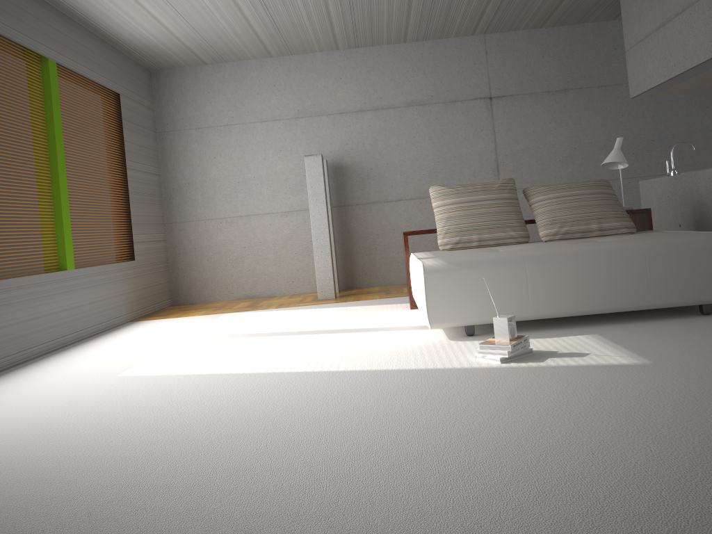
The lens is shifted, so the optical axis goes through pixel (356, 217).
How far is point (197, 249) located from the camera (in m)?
8.15

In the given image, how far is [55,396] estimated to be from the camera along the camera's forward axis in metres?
3.53

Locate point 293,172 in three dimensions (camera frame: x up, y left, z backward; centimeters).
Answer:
(59, 82, -811)

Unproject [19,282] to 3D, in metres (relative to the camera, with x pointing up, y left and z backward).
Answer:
(-0.51, 2.63, -4.81)

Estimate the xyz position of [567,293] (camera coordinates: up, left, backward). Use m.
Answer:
(-0.49, -1.38, -4.01)

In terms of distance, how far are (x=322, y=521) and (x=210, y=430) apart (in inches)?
41.7

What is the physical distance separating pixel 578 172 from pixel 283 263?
4015 millimetres

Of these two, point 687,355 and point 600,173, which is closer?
point 687,355

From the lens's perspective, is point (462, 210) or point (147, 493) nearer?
point (147, 493)

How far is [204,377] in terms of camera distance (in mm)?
3643

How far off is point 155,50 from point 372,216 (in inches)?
132

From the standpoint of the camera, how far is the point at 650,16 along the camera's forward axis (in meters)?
6.37

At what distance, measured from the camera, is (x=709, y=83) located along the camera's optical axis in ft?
21.4

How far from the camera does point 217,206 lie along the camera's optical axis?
8140 millimetres

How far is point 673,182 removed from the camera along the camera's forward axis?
20.4 feet

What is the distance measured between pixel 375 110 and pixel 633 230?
3891 millimetres

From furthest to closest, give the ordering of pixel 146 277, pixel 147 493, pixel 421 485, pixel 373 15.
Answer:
pixel 146 277, pixel 373 15, pixel 147 493, pixel 421 485

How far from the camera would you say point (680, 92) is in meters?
6.96

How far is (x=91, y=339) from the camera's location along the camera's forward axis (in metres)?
5.70

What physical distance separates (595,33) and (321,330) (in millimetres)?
5606

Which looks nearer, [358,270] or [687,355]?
[687,355]

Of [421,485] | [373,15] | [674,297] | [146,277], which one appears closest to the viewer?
[421,485]

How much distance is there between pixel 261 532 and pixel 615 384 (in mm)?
1748
